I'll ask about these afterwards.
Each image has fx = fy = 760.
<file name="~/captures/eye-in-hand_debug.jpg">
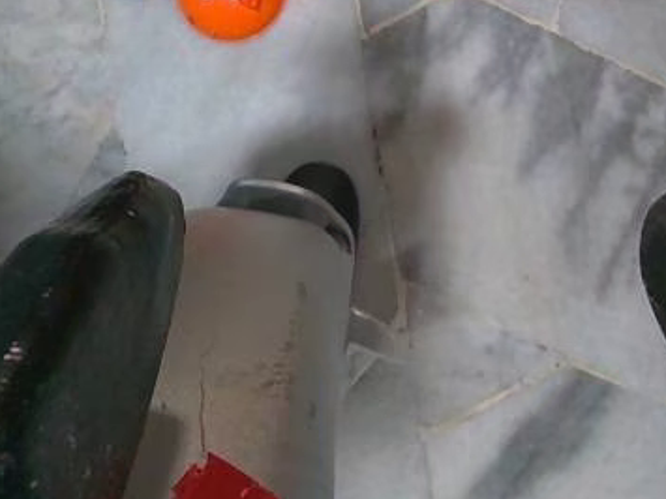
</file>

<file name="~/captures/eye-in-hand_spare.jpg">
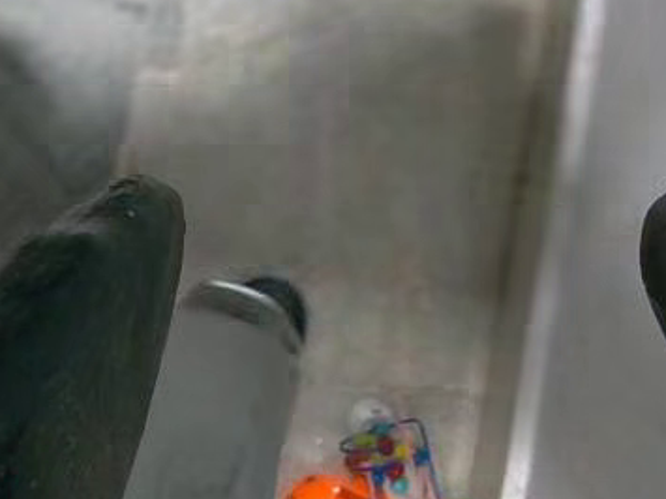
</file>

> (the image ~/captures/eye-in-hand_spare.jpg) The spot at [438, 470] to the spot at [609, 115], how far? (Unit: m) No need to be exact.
Straight line: 0.33m.
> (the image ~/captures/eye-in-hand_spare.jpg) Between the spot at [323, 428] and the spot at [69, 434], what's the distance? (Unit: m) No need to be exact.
Straight line: 0.60m.
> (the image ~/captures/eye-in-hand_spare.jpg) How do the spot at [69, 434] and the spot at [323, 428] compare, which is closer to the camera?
The spot at [69, 434] is nearer the lens.
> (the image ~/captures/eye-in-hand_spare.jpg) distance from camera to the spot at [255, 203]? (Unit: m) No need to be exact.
0.64m from the camera.
